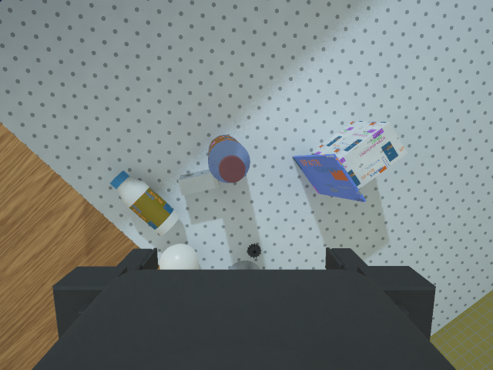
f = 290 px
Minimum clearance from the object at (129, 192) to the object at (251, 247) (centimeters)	14.0 centimetres
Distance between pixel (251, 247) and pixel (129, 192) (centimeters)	23.3 centimetres
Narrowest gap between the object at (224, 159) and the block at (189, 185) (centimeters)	0.5 centimetres
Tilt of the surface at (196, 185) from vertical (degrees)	90°
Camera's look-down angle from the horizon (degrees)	75°
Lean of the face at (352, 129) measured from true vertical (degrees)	0°
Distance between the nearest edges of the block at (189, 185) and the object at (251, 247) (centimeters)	13.2 centimetres
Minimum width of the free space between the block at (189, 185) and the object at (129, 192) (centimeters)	3.1 centimetres
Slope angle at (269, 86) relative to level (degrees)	0°
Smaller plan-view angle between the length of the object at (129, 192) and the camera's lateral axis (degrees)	47°
